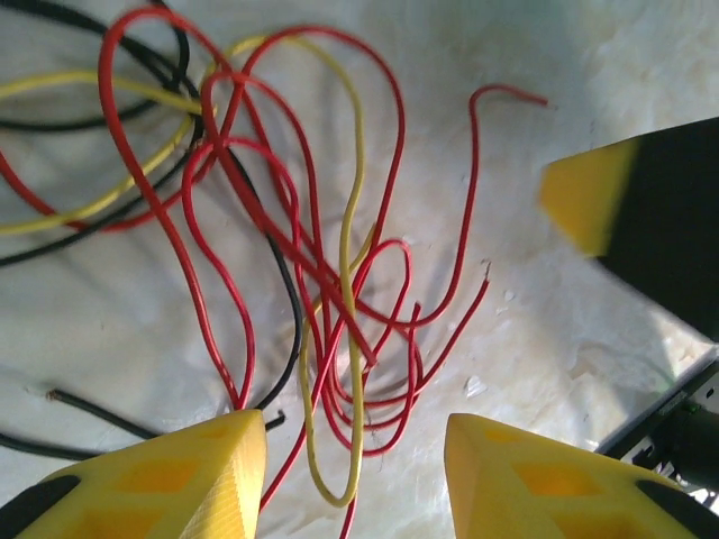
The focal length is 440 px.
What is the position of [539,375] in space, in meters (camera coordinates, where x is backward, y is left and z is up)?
(-0.283, -0.121, -0.066)

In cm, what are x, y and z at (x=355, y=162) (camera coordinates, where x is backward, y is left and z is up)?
(-20.2, -0.2, 5.1)

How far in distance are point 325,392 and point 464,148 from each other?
145 millimetres

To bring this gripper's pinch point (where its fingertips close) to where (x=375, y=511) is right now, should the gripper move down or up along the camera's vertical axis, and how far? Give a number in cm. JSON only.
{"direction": "down", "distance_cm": 8.7}

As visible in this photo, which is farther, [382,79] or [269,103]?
[382,79]

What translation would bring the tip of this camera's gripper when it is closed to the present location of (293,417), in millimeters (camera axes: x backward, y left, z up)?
(-102, 27, -30)

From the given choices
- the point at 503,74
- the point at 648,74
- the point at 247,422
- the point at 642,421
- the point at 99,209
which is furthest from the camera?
the point at 642,421

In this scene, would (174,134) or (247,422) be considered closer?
(247,422)

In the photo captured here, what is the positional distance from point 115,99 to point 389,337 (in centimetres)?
15.3

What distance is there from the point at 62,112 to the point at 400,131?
0.136 m

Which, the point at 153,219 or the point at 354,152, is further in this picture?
the point at 354,152

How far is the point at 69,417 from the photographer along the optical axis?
15.2 cm

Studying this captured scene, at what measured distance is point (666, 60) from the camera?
333 millimetres

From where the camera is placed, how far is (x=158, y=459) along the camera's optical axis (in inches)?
2.80

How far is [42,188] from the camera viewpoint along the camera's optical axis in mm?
143

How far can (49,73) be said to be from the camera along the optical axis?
0.142m

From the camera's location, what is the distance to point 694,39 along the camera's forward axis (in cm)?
35.2

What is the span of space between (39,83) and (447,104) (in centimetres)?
17.5

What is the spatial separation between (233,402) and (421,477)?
0.120 meters

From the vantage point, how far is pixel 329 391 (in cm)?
20.1

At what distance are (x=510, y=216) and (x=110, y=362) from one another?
21.5 centimetres

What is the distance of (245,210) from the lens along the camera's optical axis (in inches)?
6.99

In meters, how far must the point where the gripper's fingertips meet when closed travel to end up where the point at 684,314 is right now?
0.090

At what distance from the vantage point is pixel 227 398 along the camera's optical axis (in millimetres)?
180

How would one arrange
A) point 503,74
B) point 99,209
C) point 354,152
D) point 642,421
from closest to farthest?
1. point 99,209
2. point 354,152
3. point 503,74
4. point 642,421

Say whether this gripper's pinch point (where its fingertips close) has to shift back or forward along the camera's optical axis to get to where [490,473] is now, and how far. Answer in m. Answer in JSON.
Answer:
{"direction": "back", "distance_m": 0.027}

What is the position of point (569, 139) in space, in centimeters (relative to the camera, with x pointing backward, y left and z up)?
(-28.0, -13.9, 8.5)
